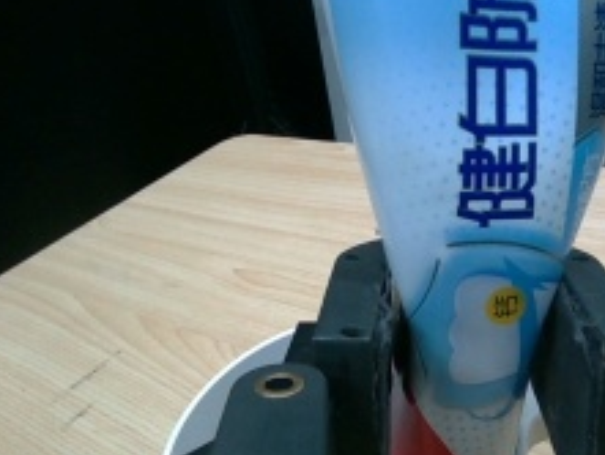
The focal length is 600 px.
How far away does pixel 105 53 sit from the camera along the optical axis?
1.459 m

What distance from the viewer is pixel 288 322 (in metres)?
0.319

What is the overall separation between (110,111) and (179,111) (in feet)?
0.577

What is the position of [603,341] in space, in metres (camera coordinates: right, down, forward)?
(0.036, 0.014, 0.067)

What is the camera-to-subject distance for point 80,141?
1477 mm

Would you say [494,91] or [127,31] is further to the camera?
[127,31]

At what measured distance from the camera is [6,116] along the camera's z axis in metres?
1.349

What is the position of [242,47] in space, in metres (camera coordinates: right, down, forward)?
(-0.134, -0.425, 1.482)

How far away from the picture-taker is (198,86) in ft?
5.324

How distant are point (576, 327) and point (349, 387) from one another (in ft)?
0.101

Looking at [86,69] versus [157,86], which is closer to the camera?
[86,69]

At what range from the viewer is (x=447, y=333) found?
0.080 meters

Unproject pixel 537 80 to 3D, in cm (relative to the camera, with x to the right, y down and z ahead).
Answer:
(2.7, -1.7, 6.6)

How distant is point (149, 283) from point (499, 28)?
344 millimetres

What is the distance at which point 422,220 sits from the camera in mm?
75

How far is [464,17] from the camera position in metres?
0.065

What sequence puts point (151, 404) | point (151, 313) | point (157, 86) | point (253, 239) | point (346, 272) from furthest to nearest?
point (157, 86) → point (253, 239) → point (151, 313) → point (151, 404) → point (346, 272)

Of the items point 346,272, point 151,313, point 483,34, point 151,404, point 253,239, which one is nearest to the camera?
point 483,34

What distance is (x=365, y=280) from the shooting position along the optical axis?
0.293 ft

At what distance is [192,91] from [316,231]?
4.287 feet

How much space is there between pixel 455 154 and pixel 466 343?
27mm

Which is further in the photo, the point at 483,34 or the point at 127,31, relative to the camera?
the point at 127,31

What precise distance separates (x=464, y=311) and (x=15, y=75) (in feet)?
4.690
